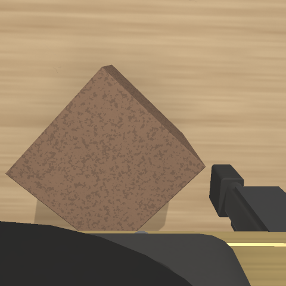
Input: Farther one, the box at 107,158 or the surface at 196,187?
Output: surface at 196,187
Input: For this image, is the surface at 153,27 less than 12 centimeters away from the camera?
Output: No
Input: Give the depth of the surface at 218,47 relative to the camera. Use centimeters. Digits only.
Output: 21.1
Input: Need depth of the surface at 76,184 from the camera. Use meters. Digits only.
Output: 0.156
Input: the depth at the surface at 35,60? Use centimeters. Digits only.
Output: 20.9
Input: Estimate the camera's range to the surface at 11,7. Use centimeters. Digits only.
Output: 19.9
